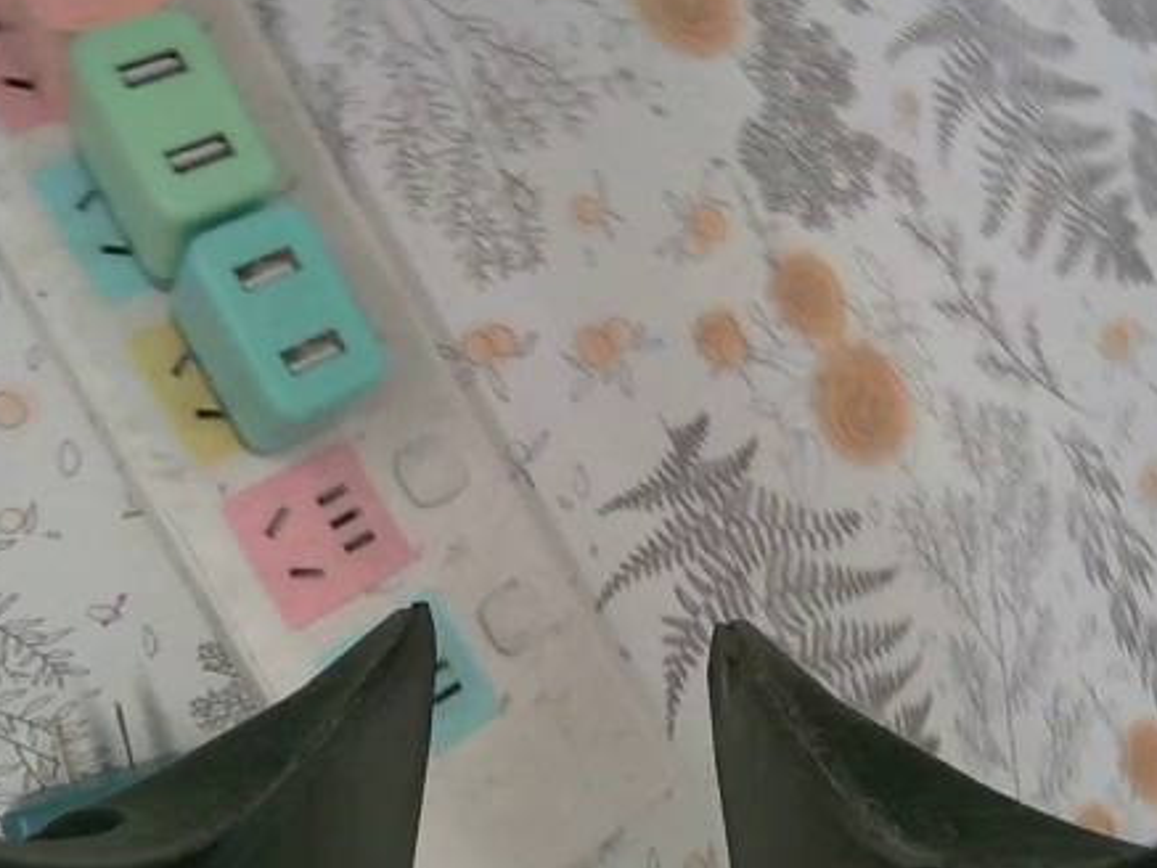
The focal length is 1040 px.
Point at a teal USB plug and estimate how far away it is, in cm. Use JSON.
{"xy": [268, 316], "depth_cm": 19.9}
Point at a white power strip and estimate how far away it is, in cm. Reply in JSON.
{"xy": [533, 787], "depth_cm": 25.5}
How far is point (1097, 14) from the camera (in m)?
0.43
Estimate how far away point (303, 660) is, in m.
0.24
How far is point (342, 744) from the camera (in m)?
0.09
